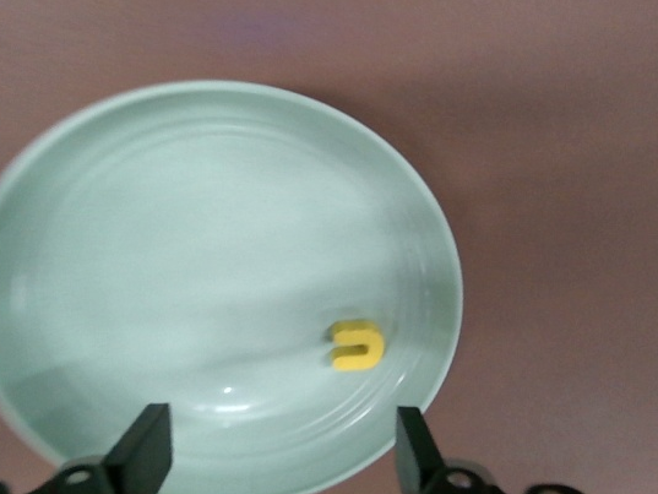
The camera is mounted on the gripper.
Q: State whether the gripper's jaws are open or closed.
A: Open
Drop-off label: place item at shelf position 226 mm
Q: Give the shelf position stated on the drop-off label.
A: 226 mm
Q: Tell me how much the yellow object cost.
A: Can't tell from the photo
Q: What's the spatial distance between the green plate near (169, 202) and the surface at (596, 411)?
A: Approximately 26.1 centimeters
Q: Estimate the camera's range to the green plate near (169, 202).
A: Approximately 19.3 centimeters
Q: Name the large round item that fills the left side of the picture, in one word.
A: Plate
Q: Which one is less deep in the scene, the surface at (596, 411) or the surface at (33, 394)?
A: The surface at (33, 394)
